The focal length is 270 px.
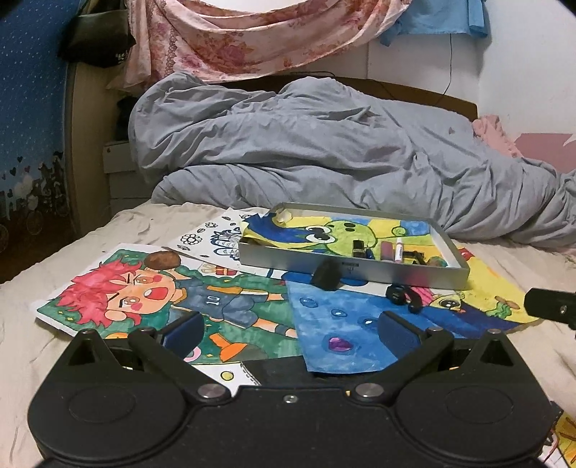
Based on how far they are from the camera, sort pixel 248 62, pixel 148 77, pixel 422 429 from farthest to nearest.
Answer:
pixel 248 62 > pixel 148 77 > pixel 422 429

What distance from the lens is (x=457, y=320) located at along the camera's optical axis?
0.272 meters

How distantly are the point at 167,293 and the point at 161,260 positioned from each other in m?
0.102

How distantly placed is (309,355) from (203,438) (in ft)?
0.671

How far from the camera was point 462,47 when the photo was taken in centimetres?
104.2

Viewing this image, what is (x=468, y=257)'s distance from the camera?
0.440 metres

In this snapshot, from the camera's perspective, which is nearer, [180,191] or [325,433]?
[325,433]

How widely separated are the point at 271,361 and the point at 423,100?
1506 millimetres

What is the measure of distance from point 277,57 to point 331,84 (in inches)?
19.58

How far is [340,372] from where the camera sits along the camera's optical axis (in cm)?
21.4

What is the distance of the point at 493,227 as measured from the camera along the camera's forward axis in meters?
0.495

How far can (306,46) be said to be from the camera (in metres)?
1.033

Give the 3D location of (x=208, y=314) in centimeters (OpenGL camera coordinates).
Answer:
(-9.3, -7.6, -28.8)

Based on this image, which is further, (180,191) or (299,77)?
(299,77)

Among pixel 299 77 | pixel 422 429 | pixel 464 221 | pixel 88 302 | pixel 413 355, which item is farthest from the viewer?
pixel 299 77

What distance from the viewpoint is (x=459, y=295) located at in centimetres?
33.0

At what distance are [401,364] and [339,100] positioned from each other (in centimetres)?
85.9

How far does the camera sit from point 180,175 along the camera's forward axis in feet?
2.329

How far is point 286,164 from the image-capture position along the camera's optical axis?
66.2cm

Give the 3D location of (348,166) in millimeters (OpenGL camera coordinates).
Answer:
(138, 192, -618)

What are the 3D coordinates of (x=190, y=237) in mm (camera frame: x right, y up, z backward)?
(-195, 19, -498)

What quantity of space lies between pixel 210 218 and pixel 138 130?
450mm

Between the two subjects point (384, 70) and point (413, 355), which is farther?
point (384, 70)
